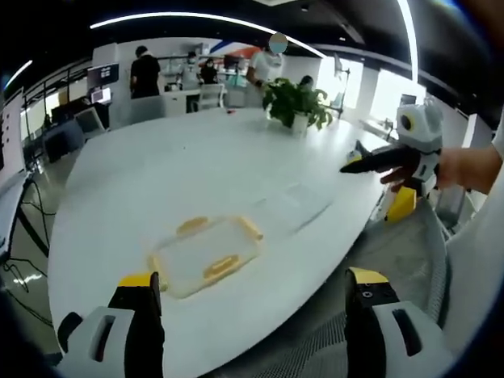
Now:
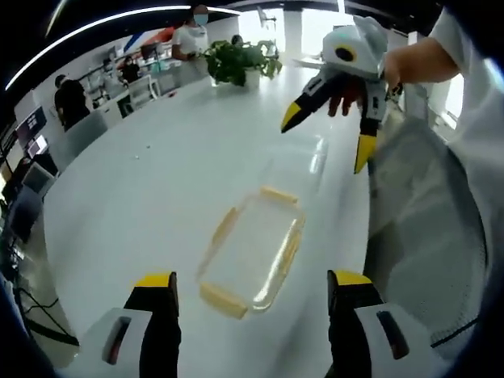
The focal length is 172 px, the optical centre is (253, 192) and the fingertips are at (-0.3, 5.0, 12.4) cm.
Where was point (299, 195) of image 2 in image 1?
[265, 235]
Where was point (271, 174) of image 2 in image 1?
[257, 210]
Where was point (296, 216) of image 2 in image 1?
[251, 248]
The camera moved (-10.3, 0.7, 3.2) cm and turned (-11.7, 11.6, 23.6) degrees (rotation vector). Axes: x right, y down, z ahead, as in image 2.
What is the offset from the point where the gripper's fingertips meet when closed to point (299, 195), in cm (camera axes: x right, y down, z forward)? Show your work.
Match in image 1: (265, 235)
Lens distortion: small
Without the rotation = (265, 235) rotated by (11.7, -11.6, -23.6) degrees = (240, 199)
Disparity in x = 240 - 299 = -59 px
Pixels from centre = 240 - 253 = -13 px
Depth = (focal length * move right - pixels from centre * move ahead) / disparity = (172 * (-10.3) - (-13) * 3.2) / (-59) = (-1771.6 - (-41.6)) / (-59) = -1730 / (-59) = 29.3 cm
Right of the camera ~ 8.0 cm
Down from the camera ~ 0.5 cm
Offset = (right, down, depth) - fingertips = (8.0, 0.5, 29.3) - (-0.3, 5.0, 12.4) = (8.3, -4.5, 16.9) cm
Between the fingers? no
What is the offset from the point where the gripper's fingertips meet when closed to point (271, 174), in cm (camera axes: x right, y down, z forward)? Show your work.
Match in image 1: (257, 210)
Lens distortion: small
Without the rotation = (257, 210) rotated by (11.7, -11.6, -23.6) degrees = (222, 180)
Disparity in x = 222 - 271 = -49 px
Pixels from centre = 222 - 253 = -31 px
Depth = (focal length * move right - pixels from centre * move ahead) / disparity = (172 * (-10.3) - (-31) * 3.2) / (-49) = (-1771.6 - (-99.2)) / (-49) = -1672.4 / (-49) = 34.1 cm
Right of the camera = (x - centre x) * depth / focal length = (271 - 253) * 34.1 / 172 = 3.6 cm
Down from the camera = (y - centre y) * depth / focal length = (174 - 192) * 34.1 / 172 = -3.6 cm
Offset = (right, down, depth) - fingertips = (3.6, -3.6, 34.1) - (-0.3, 5.0, 12.4) = (3.9, -8.6, 21.7) cm
Between the fingers? no
